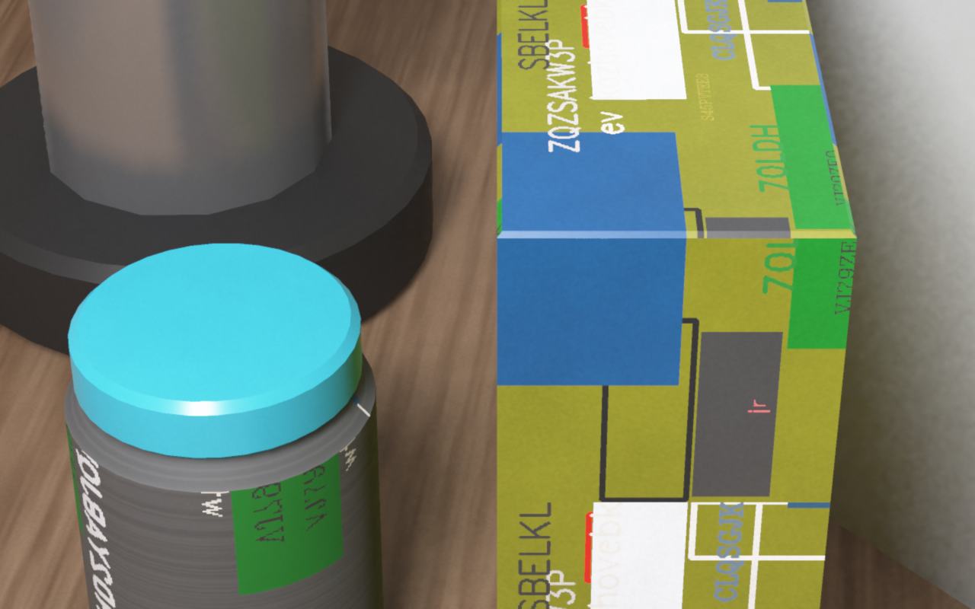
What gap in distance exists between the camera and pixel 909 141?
56.1 cm

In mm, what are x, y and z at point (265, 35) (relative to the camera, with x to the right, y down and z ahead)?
(-61, -74, 670)

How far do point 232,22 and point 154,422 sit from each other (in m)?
0.19

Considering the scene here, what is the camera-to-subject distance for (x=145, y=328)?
1.711ft

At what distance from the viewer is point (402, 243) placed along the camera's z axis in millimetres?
708

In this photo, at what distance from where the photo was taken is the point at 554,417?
394mm

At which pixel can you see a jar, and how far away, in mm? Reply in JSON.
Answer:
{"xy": [224, 435], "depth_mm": 503}

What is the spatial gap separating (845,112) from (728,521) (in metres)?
0.19

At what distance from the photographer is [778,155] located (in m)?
0.39

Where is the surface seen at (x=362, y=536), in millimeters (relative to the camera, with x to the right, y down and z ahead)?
(-28, 51, 540)

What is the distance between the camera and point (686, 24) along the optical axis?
0.43 meters

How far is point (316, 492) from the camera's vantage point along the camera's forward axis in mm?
519

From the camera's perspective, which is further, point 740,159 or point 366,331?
point 366,331

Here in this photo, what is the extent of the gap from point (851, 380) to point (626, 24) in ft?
0.67

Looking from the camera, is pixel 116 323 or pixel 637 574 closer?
pixel 637 574

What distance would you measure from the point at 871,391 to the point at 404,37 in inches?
11.62

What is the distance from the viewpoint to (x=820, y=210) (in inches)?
14.92

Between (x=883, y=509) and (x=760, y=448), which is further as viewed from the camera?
(x=883, y=509)
